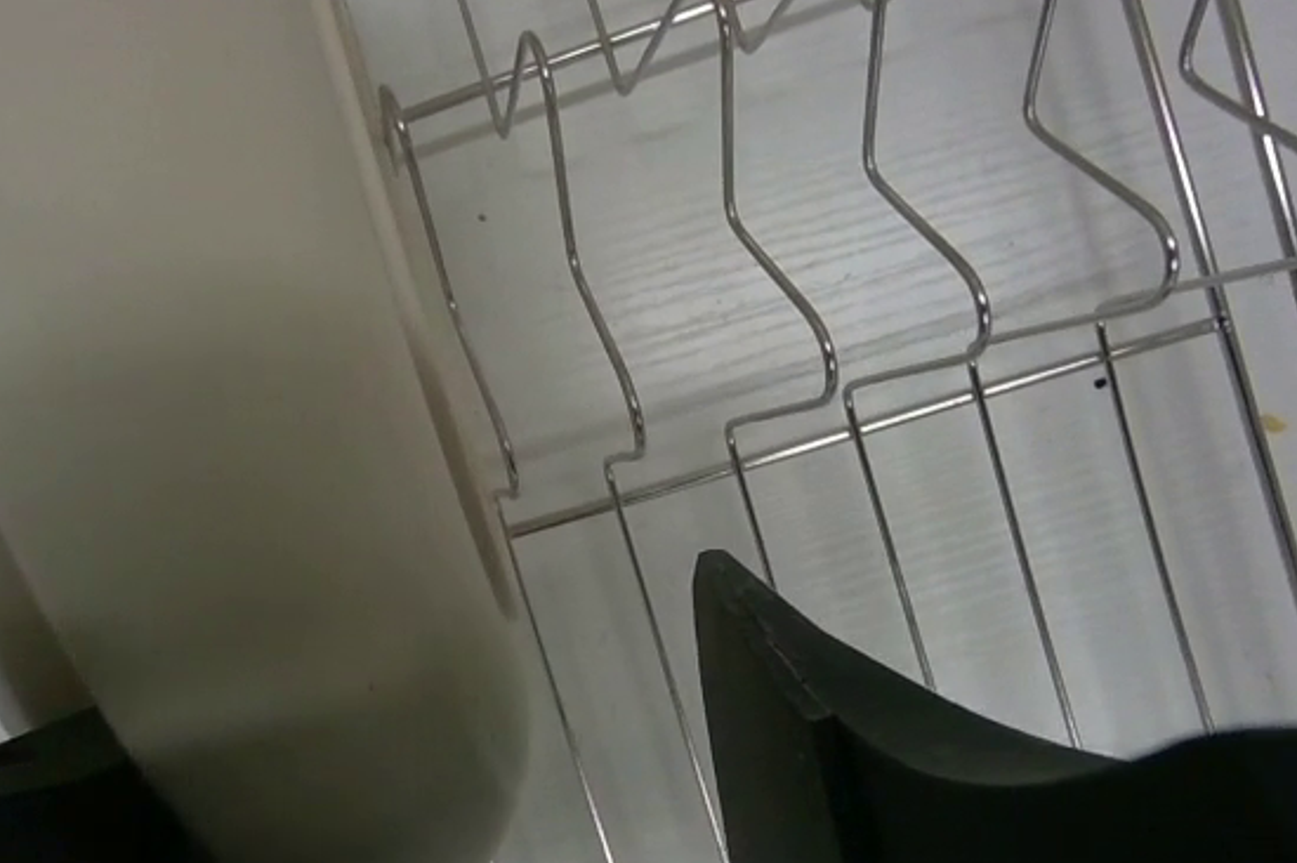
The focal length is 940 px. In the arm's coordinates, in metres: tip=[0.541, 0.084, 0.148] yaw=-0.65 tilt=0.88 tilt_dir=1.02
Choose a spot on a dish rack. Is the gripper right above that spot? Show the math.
Dish rack: at (857, 211)
Going straight down, the gripper lands at: (537, 572)
Gap right in the image ≈ 0.068 m
Gap up in the image ≈ 0.082 m
Image right, in the arm's axes = (cos(yaw), sin(yaw)) = (cos(-0.65), sin(-0.65)) = (0.796, -0.605)
Image up, in the arm's axes = (-sin(yaw), cos(yaw)) = (0.605, 0.796)
Move = gap right × image right + gap up × image up = 0.068 × (0.796, -0.605) + 0.082 × (0.605, 0.796) = (0.104, 0.024) m
New position = tip + move = (0.541, 0.084) + (0.104, 0.024) = (0.645, 0.108) m
Distance to move = √(0.104² + 0.024²) = 0.107 m
Lined up (within 0.02 m)? 0.107 ≥ 0.02, so no
